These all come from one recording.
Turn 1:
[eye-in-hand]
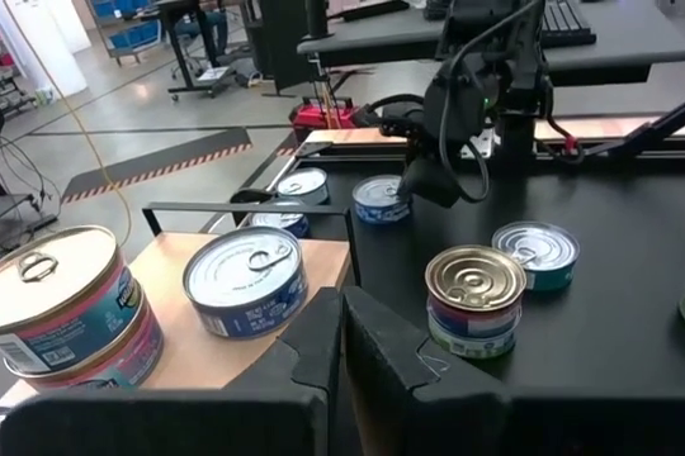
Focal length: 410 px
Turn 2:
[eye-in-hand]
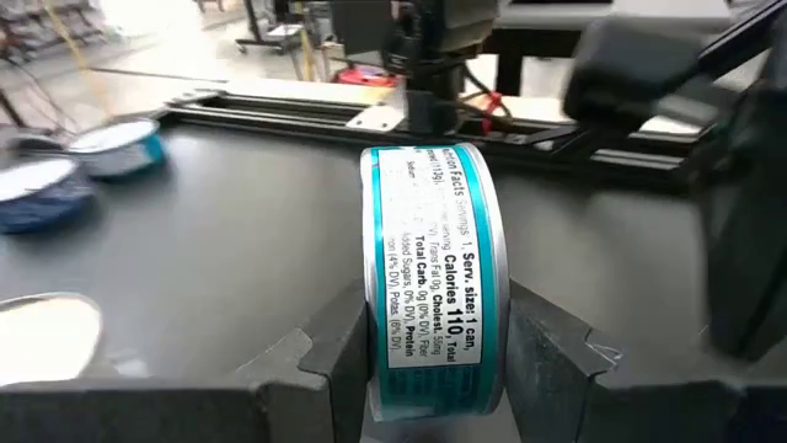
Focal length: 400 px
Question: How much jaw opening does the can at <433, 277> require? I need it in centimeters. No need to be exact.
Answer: 3 cm.

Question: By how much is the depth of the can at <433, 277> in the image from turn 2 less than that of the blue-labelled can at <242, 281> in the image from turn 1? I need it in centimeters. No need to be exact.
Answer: 18 cm.

